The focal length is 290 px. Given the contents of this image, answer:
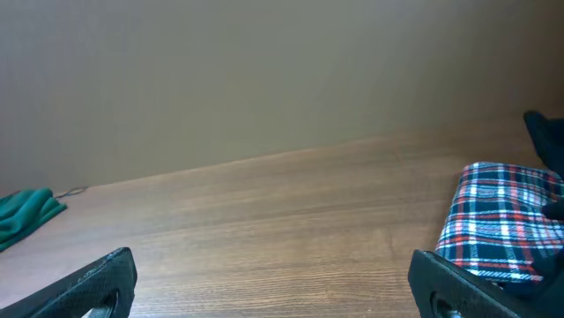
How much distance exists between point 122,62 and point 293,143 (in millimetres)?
386

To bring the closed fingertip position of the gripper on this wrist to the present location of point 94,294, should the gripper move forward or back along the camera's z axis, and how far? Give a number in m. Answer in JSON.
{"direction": "back", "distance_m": 0.022}

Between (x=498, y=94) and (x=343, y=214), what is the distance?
1.360ft

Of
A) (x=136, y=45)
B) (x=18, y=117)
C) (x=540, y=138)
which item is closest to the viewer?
(x=540, y=138)

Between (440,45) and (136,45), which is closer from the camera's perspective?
(440,45)

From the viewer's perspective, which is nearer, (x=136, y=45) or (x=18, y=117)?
(x=136, y=45)

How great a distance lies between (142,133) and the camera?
642mm

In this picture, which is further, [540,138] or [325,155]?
[325,155]

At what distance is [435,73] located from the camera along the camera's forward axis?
53.6 centimetres

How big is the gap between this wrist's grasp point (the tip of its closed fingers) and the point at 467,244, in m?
0.256

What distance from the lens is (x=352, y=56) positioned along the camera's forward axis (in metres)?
0.532

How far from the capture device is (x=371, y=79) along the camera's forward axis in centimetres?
55.0

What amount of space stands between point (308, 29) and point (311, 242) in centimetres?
37.1

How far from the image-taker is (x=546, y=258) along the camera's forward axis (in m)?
0.232

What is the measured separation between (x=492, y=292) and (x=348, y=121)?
1.802 feet

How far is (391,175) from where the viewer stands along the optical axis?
462 mm

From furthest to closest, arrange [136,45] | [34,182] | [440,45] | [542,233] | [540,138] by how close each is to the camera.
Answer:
[34,182]
[136,45]
[440,45]
[540,138]
[542,233]

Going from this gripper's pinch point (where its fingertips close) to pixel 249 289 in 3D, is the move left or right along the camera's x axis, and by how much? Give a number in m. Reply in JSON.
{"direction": "left", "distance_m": 0.033}

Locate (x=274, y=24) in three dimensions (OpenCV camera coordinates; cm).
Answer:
(-0.8, -24.2, 51.5)

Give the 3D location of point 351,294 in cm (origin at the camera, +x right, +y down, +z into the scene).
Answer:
(7.3, 13.8, 29.0)

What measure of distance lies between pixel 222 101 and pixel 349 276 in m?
0.422

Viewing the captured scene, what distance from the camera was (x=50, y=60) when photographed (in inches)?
22.67

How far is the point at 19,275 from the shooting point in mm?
452

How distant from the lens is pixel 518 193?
320 mm

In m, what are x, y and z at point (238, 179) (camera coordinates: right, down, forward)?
(-0.081, 0.043, 0.574)

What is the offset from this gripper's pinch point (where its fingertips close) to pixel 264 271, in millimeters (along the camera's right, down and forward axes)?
(-17, 101, 248)

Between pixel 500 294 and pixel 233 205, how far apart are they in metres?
0.450
